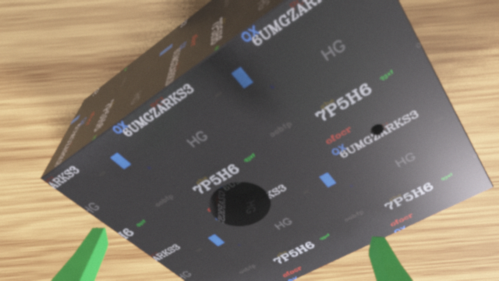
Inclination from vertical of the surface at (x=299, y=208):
90 degrees
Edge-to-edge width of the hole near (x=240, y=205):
0.023 metres
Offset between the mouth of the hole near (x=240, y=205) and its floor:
0.018 metres
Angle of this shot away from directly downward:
36 degrees
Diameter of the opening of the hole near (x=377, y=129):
0.004 metres
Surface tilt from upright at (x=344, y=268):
90 degrees
